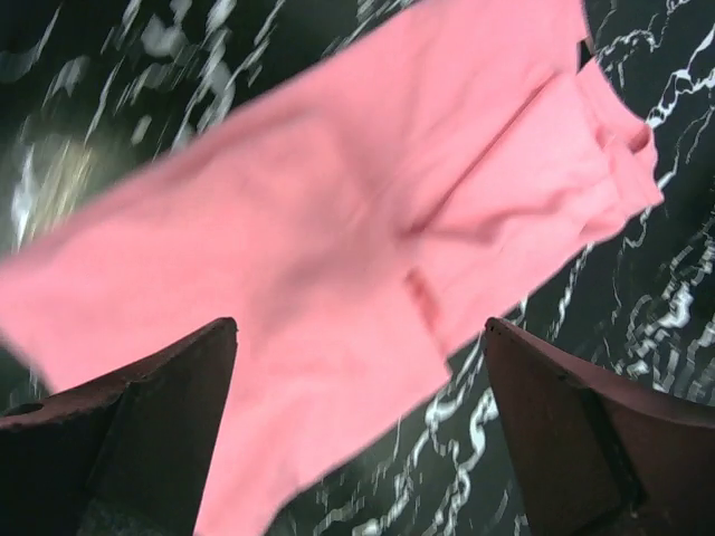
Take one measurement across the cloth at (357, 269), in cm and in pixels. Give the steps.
Actual size ≈ 21.4 cm
Opposite edges: (247, 105), (437, 389)
Apparent size = sqrt((437 - 247)^2 + (389 - 105)^2) = 342 px
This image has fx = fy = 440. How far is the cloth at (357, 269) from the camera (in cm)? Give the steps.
Distance from the camera = focal length * actual size / apparent size = 440 * 21.4 / 342 = 27.5 cm
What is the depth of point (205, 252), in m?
0.241
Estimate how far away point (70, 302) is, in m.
0.223
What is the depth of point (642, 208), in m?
0.329
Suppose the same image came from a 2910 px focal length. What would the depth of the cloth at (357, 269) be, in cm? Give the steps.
Distance from the camera = focal length * actual size / apparent size = 2910 * 21.4 / 342 = 182.1 cm
